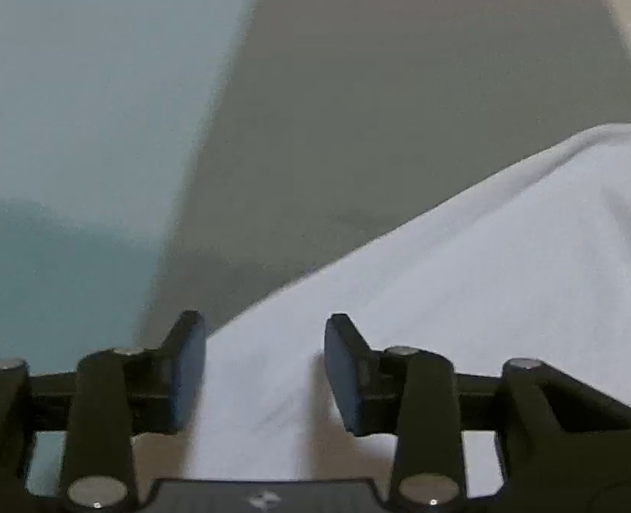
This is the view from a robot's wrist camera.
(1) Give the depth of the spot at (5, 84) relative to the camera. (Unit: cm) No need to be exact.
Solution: Around 24 cm
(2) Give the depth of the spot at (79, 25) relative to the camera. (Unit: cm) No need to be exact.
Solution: Around 26 cm
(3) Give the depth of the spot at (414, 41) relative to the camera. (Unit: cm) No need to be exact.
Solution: Around 28 cm
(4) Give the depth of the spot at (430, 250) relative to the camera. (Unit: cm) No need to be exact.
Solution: Around 21 cm
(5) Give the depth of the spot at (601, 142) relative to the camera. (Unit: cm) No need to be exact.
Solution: Around 26 cm
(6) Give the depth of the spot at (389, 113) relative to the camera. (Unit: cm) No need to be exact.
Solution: Around 25 cm
